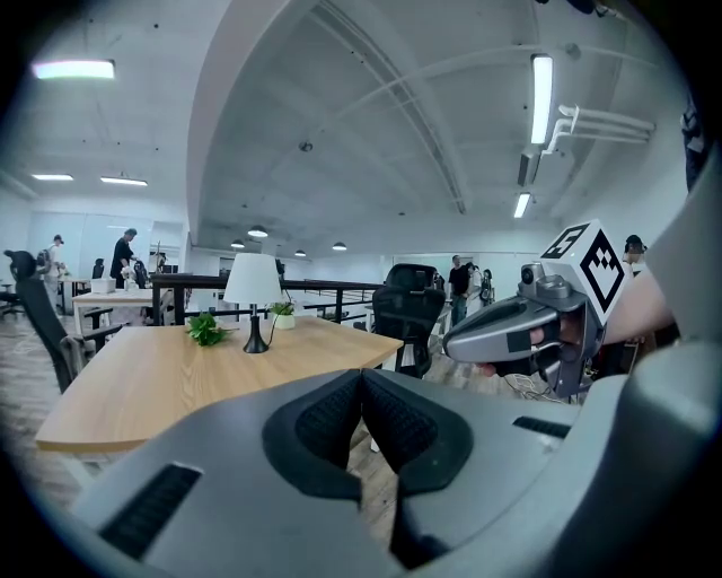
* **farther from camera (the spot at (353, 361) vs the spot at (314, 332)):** the spot at (314, 332)
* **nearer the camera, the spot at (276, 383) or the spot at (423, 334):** the spot at (276, 383)
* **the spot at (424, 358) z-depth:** 121.2 cm
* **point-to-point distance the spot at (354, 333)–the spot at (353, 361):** 35.7 cm
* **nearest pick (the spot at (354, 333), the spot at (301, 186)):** the spot at (354, 333)
